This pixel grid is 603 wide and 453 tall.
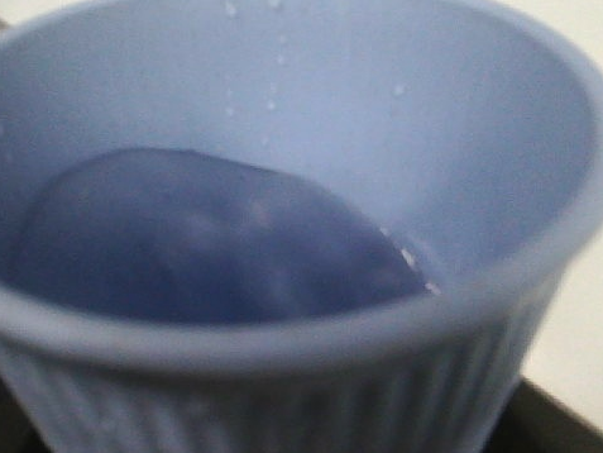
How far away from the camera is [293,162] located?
11.5cm

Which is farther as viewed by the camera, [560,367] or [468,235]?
[560,367]

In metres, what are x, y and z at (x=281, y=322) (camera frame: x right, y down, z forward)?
(-0.004, 0.019, 0.125)

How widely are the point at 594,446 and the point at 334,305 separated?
0.188 ft

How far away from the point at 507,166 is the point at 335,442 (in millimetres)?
47

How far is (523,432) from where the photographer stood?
7.6 cm

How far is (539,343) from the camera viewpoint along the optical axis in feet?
1.326

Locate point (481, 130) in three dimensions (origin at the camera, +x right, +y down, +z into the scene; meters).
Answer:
(0.026, -0.014, 0.091)

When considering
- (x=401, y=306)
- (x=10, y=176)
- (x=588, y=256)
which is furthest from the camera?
(x=588, y=256)

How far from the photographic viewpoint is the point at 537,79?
0.081 m

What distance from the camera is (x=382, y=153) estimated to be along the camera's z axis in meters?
0.108

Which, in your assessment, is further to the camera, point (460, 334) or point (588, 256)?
point (588, 256)

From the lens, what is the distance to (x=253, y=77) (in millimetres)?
106

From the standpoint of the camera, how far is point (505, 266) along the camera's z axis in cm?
7.6

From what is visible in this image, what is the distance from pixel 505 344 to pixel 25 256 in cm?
6.6

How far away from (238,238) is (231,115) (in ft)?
0.078

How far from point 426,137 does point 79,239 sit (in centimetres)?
5.9

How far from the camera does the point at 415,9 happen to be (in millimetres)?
93

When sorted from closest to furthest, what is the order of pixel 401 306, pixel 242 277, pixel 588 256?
pixel 401 306 < pixel 242 277 < pixel 588 256

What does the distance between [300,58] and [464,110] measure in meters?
0.029

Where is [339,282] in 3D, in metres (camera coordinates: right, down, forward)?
(0.007, 0.011, 0.123)

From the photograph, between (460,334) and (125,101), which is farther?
(125,101)

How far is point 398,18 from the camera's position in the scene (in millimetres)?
95
